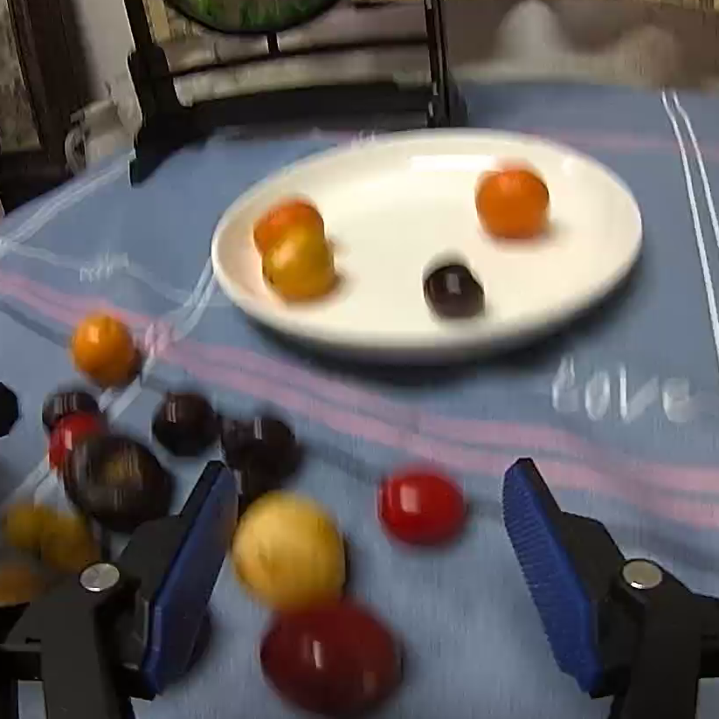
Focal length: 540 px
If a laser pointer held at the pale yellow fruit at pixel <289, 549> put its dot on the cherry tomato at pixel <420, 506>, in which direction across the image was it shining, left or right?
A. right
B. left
A.
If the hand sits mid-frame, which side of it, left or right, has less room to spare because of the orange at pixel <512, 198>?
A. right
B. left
A.
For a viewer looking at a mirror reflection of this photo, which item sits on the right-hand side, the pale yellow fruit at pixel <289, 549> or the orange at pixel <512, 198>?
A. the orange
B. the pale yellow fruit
B.
